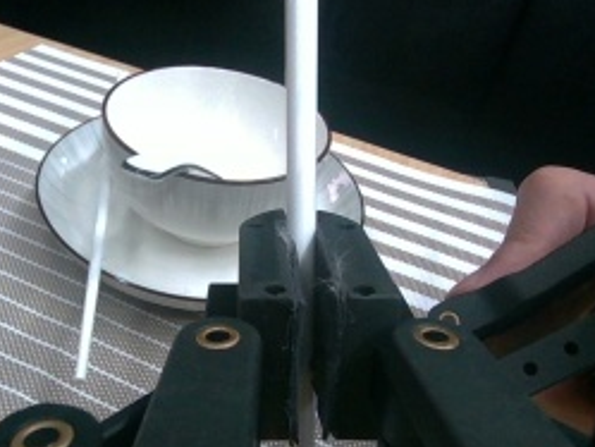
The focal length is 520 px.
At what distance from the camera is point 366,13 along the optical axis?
1.12 m

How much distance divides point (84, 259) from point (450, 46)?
3.444 ft

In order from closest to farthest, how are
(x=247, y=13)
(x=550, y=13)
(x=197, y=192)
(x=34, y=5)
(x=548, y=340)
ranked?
(x=548, y=340) < (x=197, y=192) < (x=550, y=13) < (x=247, y=13) < (x=34, y=5)

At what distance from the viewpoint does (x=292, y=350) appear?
80mm

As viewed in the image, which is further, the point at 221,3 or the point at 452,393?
the point at 221,3

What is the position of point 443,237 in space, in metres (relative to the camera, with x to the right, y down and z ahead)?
(0.093, 0.010, 0.346)

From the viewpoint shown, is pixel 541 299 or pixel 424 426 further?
pixel 541 299

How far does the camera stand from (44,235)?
27.0 cm

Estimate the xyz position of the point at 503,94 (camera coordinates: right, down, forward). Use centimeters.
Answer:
(42.5, -26.9, 113.4)

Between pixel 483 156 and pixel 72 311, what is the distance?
3.713 feet

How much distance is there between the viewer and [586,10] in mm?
1012

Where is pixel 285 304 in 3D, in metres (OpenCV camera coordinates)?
(-0.002, 0.012, 0.078)

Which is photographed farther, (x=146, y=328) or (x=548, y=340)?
(x=146, y=328)

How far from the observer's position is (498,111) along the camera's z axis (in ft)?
3.79

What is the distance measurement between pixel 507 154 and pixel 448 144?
0.418 feet

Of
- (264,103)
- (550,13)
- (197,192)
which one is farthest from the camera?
(550,13)

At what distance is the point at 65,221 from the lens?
0.25 meters

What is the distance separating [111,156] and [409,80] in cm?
103.4

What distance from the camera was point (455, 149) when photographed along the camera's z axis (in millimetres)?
1230

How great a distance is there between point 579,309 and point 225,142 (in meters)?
0.21

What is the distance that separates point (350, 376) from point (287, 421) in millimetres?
13

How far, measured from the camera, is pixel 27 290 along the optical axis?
9.44 inches

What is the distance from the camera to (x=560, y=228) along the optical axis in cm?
14.8
